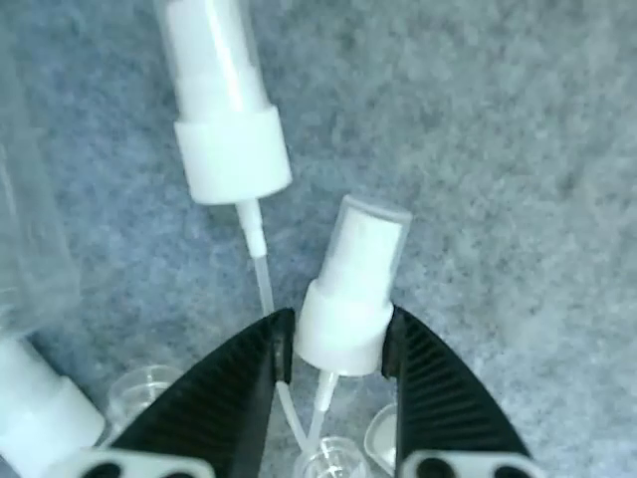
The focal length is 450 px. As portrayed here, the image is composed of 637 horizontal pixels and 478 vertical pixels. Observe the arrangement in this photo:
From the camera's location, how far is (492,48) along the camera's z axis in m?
0.101

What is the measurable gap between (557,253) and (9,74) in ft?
0.454

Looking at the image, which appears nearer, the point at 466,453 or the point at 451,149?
the point at 466,453

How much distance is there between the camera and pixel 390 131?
0.106 metres

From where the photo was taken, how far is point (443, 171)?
10.8 centimetres

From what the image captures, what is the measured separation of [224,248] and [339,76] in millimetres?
51

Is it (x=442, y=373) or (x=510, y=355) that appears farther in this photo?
(x=510, y=355)

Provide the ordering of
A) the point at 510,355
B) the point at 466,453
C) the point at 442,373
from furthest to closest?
the point at 510,355 → the point at 442,373 → the point at 466,453

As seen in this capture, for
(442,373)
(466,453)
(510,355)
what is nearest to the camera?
(466,453)

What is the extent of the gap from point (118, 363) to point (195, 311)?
0.091ft

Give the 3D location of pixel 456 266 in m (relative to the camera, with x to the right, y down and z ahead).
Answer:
(0.032, 0.007, 0.115)

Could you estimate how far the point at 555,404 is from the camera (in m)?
0.127

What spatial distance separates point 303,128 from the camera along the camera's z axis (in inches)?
4.16

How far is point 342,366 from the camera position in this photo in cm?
10.7

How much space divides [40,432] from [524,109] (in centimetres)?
13.9

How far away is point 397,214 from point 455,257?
0.066ft

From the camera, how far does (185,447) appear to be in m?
0.080

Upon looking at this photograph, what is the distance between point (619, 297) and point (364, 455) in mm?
82

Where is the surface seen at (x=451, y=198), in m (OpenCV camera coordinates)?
(0.030, -0.010, 0.110)

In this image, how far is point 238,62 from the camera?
0.279 ft

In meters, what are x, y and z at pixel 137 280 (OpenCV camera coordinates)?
(-0.050, 0.011, 0.117)

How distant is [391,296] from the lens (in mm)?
117

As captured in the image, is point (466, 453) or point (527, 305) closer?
point (466, 453)
